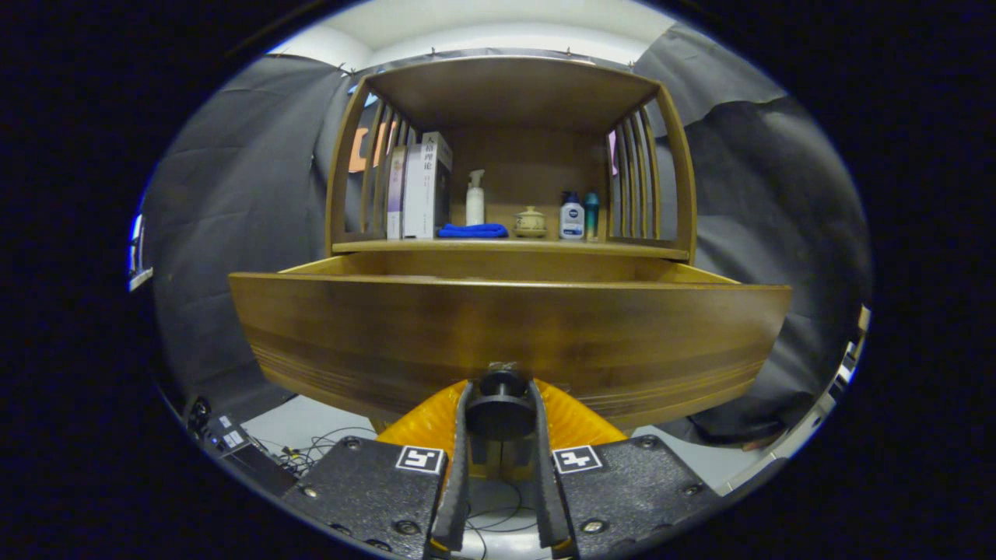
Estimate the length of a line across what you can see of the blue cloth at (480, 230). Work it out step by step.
True span ≈ 13.7 cm
Edges: (440, 230), (506, 231)
Apparent span = √((506 - 440)² + (231 - 230)²) = 66 px
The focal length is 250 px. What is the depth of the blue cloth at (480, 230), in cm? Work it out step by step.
Distance = focal length × true span / apparent span = 250 × 13.7 / 66 = 51.9 cm
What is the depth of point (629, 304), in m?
0.130
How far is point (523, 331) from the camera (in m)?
0.132
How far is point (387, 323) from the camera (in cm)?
13.0
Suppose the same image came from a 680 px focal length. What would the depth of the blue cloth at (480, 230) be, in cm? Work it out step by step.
Distance = focal length × true span / apparent span = 680 × 13.7 / 66 = 141.2 cm
